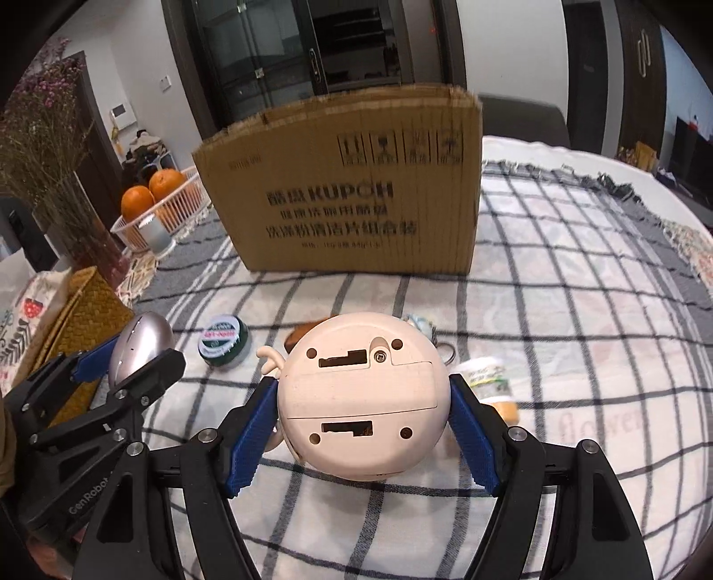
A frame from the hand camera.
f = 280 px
**Question:** Need depth of pixel x=145, y=399 from the camera. I need it in meters.
**Answer:** 0.096m

**Question:** Which sits in front relative to the camera, pixel x=334, y=273 or pixel x=425, y=347?
**Answer:** pixel x=425, y=347

**Question:** Measure the straight-line distance from pixel x=334, y=273 to pixel x=356, y=524. I need it in meters.
**Answer:** 0.214m

**Question:** distance from camera to pixel x=184, y=106 (meters)?
**Answer:** 1.098m

**Question:** Find the depth of pixel x=317, y=105. I need it in meters.
**Answer:** 0.250m

**Question:** Need depth of pixel x=324, y=199 from the camera. I need it in meters.
**Answer:** 0.196m

